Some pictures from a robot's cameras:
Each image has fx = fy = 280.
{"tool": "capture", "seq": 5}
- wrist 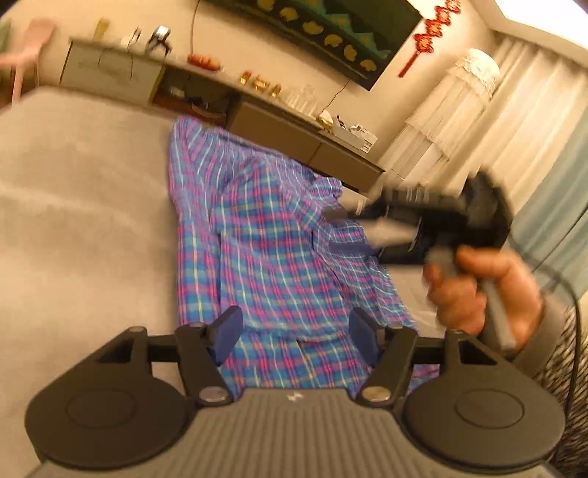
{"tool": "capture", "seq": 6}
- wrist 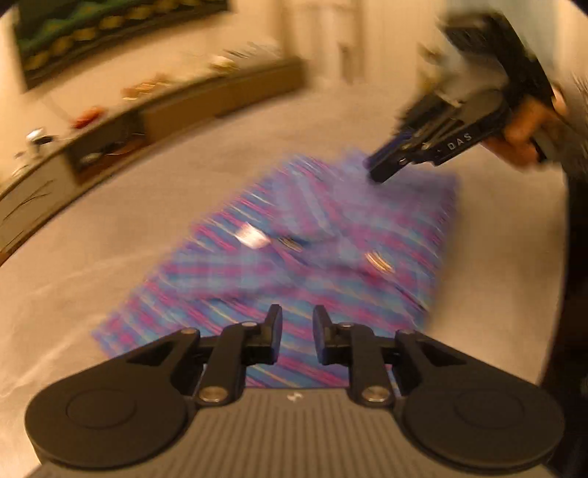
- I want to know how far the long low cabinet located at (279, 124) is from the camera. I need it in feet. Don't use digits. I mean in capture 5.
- five feet
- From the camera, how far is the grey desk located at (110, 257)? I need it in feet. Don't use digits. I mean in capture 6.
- one foot
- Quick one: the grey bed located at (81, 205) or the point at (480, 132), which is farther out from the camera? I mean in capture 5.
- the point at (480, 132)
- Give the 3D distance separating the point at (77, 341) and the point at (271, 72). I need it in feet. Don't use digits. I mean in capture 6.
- six feet
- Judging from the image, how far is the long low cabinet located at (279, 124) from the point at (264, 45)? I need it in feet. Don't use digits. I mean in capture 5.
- two feet
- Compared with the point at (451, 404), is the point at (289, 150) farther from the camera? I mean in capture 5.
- yes
